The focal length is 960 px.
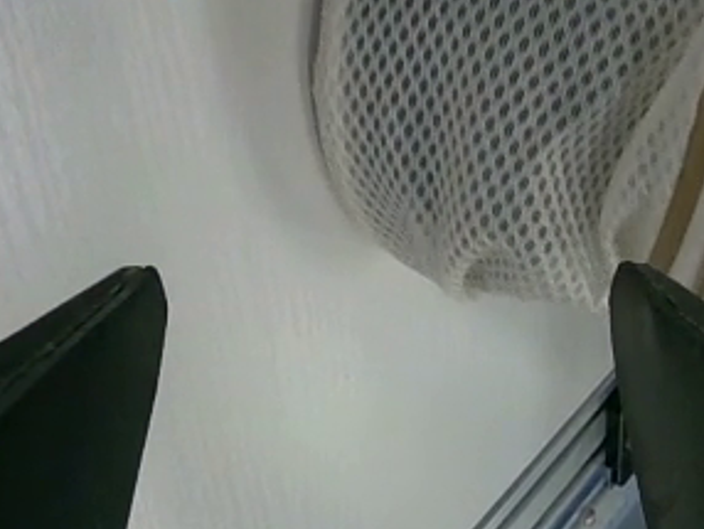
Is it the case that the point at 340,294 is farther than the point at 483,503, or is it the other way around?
the point at 483,503

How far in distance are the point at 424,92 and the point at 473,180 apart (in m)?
0.027

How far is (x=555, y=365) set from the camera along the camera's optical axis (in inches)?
18.89

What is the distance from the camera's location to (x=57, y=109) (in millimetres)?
216

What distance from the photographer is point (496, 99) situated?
0.780 ft

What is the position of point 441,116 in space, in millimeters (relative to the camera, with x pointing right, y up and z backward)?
(23, 39, -248)

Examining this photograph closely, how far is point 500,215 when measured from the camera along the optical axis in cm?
24.6

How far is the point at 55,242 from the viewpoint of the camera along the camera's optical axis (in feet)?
0.748

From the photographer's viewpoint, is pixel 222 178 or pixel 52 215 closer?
pixel 52 215

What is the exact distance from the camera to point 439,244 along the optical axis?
0.876 feet

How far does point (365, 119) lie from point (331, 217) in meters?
0.051

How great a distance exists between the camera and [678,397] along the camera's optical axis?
0.379ft

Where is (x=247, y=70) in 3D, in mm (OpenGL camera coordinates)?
(-28, 53, -257)

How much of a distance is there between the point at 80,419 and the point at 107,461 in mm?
14

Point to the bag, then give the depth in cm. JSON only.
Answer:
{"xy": [562, 92], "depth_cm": 22.9}

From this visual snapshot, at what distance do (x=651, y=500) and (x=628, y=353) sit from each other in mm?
21

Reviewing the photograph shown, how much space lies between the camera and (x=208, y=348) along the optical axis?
28.1cm
